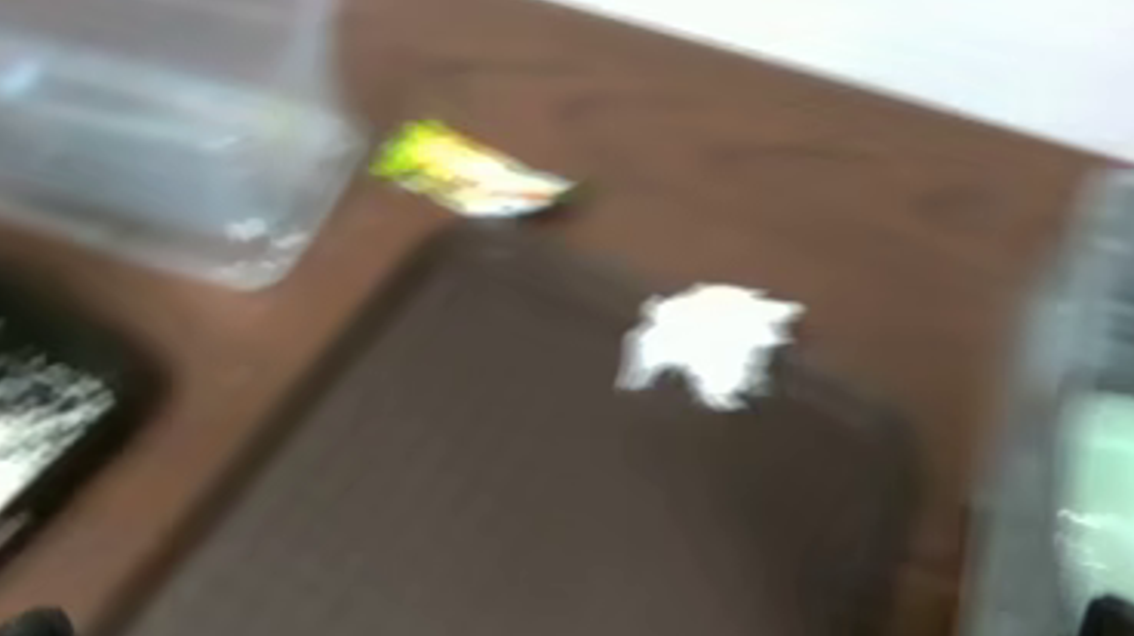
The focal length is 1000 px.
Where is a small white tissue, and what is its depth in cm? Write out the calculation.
Location: (711, 330)
Endpoints: (637, 328), (769, 357)
Apparent size = √((769 - 637)² + (357 - 328)²) = 135 px
True size ≈ 7.3 cm
Distance = focal length × true size / apparent size = 1000 × 7.3 / 135 = 54.1 cm
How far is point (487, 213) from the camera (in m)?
0.60
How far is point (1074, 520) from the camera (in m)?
0.39
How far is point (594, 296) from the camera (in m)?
0.56
